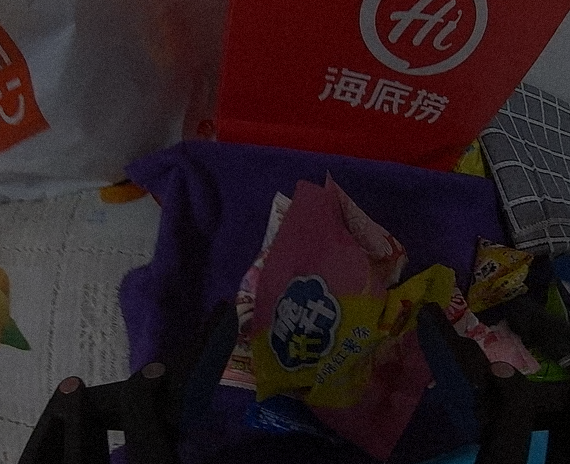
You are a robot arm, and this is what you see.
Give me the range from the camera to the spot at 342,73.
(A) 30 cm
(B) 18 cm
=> B
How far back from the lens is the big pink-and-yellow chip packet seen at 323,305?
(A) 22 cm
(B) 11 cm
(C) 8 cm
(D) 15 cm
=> B
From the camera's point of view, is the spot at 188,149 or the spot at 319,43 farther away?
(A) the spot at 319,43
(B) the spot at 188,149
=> B
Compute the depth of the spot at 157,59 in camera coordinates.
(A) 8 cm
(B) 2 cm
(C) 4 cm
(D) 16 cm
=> D
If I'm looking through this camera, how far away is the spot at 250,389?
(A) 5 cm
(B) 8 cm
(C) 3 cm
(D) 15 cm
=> D
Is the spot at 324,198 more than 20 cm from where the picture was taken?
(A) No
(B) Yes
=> A
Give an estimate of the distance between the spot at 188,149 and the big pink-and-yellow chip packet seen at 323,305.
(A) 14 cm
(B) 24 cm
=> A
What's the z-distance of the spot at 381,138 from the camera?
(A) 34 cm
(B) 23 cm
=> B
